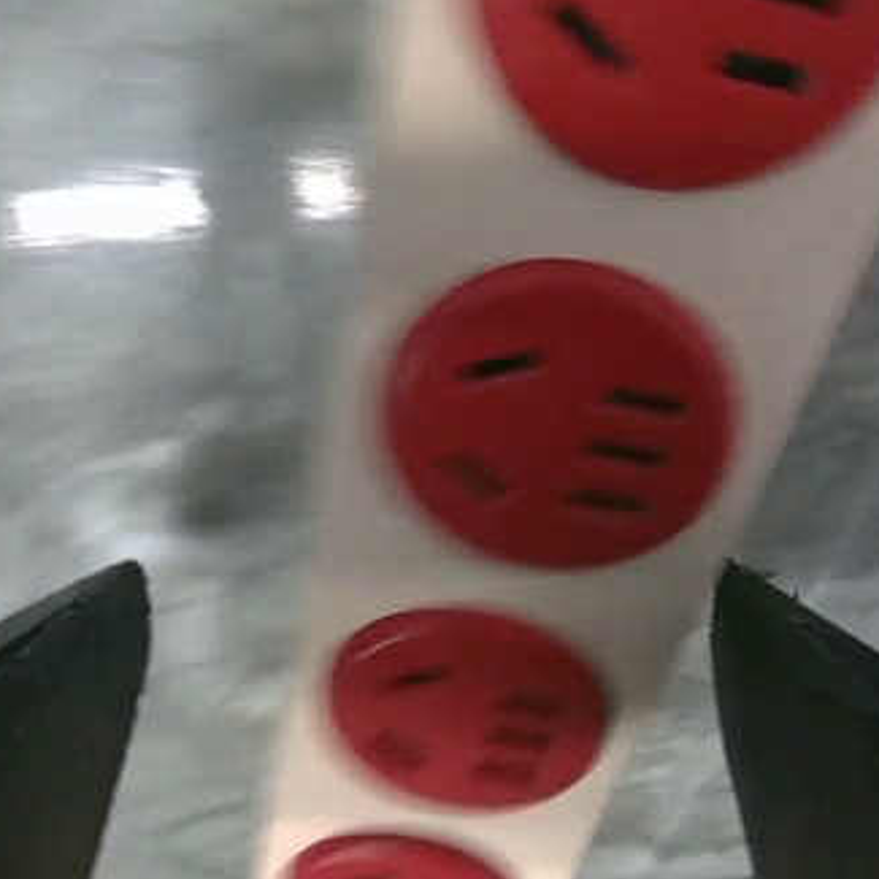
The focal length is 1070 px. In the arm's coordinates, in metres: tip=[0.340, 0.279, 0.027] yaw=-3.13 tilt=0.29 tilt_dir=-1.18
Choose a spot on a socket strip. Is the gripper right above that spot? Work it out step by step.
Socket strip: at (474, 196)
Going straight down, the gripper lands at: (423, 594)
Error right in the image: about 0.009 m
Error up in the image: about 0.064 m
Image right, in the arm's axes = (cos(yaw), sin(yaw)) = (cos(-3.13), sin(-3.13)) = (-1.000, -0.012)
Image up, in the arm's axes = (-sin(yaw), cos(yaw)) = (0.012, -1.000)
Move = error right * image right + error up * image up = 0.009 * (-1.000, -0.012) + 0.064 * (0.012, -1.000) = (-0.008, -0.064) m
Goal = tip + move = (0.340, 0.279) + (-0.008, -0.064) = (0.332, 0.215) m
Length of the move = sqrt((-0.008)^2 + (-0.064)^2) = 0.064 m
Lined up (within 0.02 m)? 0.064 >= 0.02, so no
